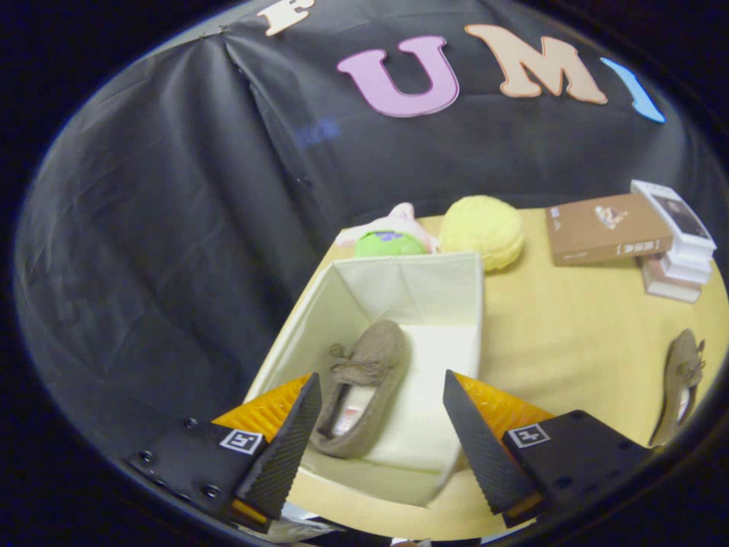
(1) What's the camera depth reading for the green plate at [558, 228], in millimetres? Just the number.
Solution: Not in this picture
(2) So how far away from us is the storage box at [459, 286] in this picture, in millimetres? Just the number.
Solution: 276
